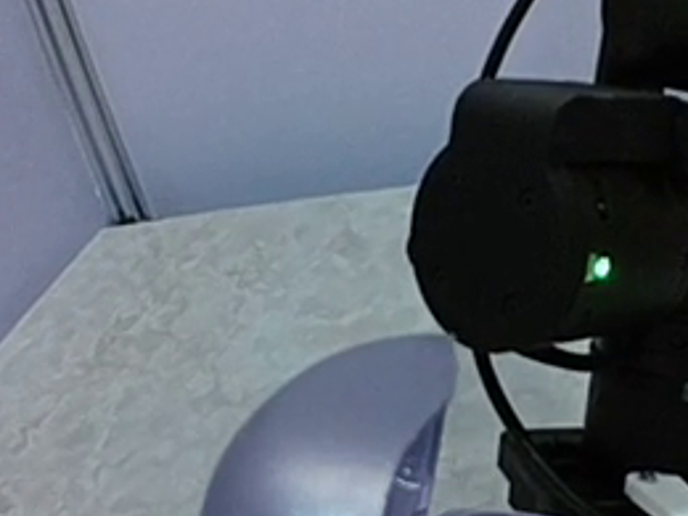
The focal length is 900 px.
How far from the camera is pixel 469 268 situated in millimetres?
232

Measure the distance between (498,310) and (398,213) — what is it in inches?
20.66

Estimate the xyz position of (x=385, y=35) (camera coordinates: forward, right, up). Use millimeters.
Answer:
(794, 33, 199)

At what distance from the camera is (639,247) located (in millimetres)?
221

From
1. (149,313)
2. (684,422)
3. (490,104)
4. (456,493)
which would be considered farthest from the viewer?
(149,313)

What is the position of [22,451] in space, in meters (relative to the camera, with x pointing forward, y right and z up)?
(0.600, -0.229, -0.130)

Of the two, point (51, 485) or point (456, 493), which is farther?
point (51, 485)

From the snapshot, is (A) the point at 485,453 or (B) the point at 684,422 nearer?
(B) the point at 684,422

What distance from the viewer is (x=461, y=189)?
9.14 inches

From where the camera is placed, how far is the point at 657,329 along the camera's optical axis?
26.0cm

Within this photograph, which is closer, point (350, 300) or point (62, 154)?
point (350, 300)

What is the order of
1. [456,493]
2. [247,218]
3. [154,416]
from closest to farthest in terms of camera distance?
[456,493], [154,416], [247,218]

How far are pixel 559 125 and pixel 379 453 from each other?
151mm

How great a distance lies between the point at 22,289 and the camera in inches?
32.31

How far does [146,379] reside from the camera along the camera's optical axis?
24.91 inches

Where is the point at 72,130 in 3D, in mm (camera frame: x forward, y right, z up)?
(912, -284, 134)

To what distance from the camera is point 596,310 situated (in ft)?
0.708

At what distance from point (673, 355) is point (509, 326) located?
0.231ft

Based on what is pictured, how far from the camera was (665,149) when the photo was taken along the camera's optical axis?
22.9cm

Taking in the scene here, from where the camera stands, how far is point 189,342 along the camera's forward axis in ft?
2.164

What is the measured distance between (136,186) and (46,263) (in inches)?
6.16

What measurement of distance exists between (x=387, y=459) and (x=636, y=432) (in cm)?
22.1

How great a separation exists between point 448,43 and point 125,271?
1.152 ft
